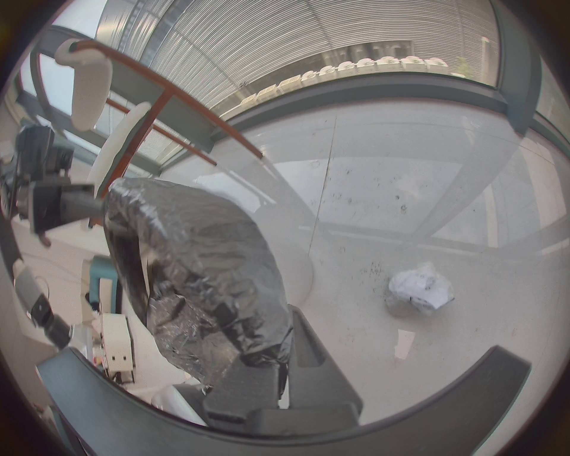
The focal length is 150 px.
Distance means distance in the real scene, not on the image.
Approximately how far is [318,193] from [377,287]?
26.2 centimetres

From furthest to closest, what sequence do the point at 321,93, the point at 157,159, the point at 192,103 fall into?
the point at 157,159, the point at 321,93, the point at 192,103

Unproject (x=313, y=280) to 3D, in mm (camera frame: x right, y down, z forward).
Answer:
(66, 117, 341)

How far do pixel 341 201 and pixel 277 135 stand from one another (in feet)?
1.32

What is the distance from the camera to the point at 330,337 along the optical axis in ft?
0.93

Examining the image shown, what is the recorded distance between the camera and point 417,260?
0.24 meters

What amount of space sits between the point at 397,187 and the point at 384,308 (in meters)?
0.26

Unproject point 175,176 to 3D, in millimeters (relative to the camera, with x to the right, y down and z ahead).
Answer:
(-979, -471, 1176)

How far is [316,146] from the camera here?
443mm

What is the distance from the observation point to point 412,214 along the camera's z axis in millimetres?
264

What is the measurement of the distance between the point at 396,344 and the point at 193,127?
4.067 feet

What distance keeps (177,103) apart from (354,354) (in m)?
1.27

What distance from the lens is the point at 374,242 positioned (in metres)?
0.29

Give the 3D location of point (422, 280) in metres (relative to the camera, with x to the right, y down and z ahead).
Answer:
(0.228, 0.084, 0.192)

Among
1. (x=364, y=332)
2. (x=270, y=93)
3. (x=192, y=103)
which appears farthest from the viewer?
(x=270, y=93)

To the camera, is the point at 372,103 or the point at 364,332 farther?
the point at 372,103

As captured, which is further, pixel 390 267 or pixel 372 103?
pixel 372 103

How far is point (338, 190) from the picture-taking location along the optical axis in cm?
36.7

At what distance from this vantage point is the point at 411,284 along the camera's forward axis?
0.20 metres

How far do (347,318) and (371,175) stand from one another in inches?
12.88

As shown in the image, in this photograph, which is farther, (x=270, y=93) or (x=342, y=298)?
(x=270, y=93)

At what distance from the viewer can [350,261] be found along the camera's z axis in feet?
1.02

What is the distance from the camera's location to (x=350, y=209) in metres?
0.34
